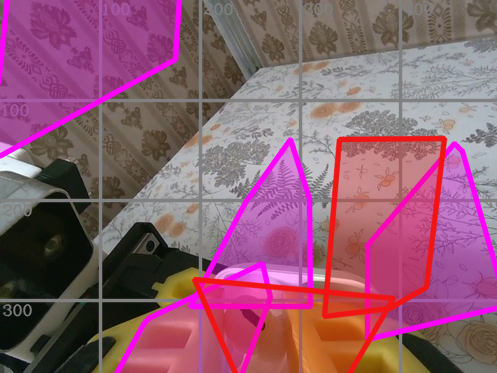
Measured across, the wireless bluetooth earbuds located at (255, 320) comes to 0.014 meters.
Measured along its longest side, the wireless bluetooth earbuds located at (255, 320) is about 0.022 meters.
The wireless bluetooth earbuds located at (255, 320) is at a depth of 0.085 meters.
